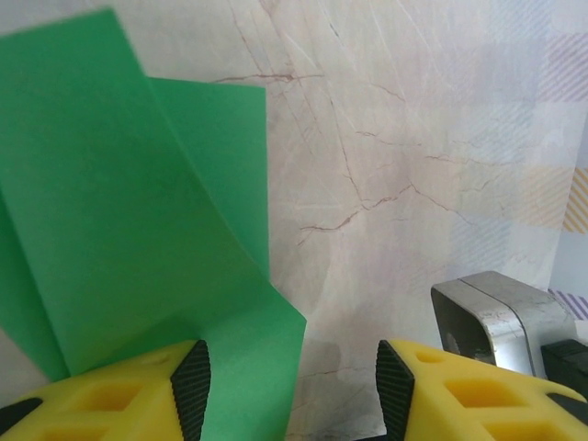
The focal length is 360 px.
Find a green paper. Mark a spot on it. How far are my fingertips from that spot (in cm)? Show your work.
Where the fingertips would meet: pixel (291, 358), depth ≈ 9.3 cm
Green paper: pixel (140, 266), depth ≈ 7.8 cm
Ahead = object depth - fingertip depth = 7.8 - 9.3 = -1.5 cm
Right of the fingertips ≈ -3.3 cm
Down from the fingertips ≈ -2.5 cm
Straight-line distance = √(ahead² + right² + down²) = √((-1.5)² + (-3.3)² + (-2.5)²) = 4.4 cm
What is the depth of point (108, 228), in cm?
7.2
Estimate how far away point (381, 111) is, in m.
0.131
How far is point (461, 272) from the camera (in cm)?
22.4
